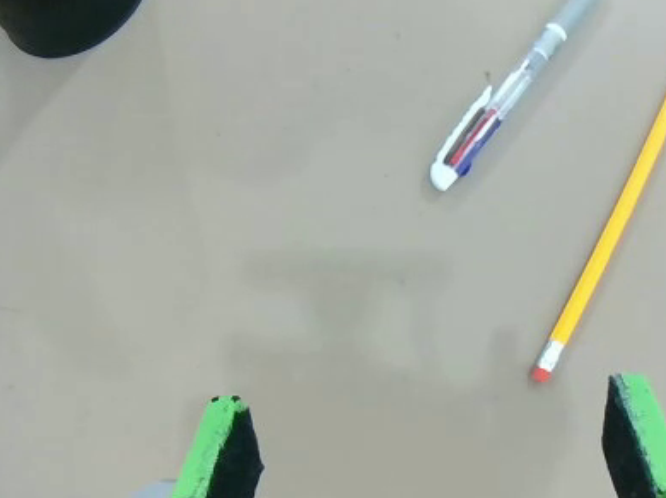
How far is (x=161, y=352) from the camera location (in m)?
0.244

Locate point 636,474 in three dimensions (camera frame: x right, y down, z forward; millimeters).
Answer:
(56, 43, 101)

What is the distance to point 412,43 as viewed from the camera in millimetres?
258

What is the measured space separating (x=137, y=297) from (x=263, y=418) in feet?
0.232

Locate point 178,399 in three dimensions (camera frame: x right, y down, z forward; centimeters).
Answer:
(-6.4, 6.0, 24.2)

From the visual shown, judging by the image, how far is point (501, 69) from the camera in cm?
25.8

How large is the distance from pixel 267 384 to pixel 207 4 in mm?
166

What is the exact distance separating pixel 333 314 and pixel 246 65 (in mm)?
111

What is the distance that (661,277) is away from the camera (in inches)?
9.79

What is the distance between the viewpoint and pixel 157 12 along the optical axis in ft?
0.850

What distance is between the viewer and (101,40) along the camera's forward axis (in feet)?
0.844

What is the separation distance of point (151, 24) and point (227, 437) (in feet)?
0.671

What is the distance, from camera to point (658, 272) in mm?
249

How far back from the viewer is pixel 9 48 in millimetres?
257

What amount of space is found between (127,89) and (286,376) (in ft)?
0.457

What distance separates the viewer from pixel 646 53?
0.259 meters

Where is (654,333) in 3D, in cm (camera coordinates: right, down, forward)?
(14.1, 3.7, 24.6)

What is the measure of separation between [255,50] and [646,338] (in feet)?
0.695
